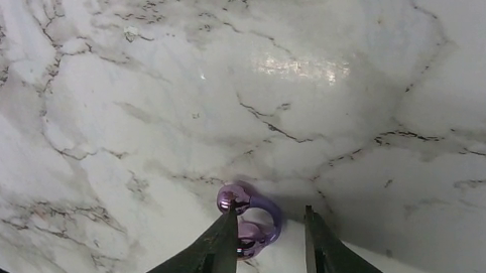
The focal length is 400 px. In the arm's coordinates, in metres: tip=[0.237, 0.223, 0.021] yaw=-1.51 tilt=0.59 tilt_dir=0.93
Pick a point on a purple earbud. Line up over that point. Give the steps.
Purple earbud: pixel (254, 235)
Where the gripper would land: (281, 209)
Offset right in the image ~ -0.010 m
Offset up in the image ~ -0.011 m
Image right, in the arm's axes = (cos(yaw), sin(yaw)) = (cos(-1.51), sin(-1.51)) = (0.061, -0.998)
Image up, in the arm's axes = (-sin(yaw), cos(yaw)) = (0.998, 0.061)
Move = offset right * image right + offset up * image up = -0.010 * (0.061, -0.998) + (-0.011) * (0.998, 0.061) = (-0.012, 0.009) m
Target = tip + move = (0.237, 0.223) + (-0.012, 0.009) = (0.225, 0.232) m
Length of the move = sqrt((-0.012)**2 + 0.009**2) = 0.015 m
Already lined up (within 0.02 m)? 0.015 < 0.02, so yes
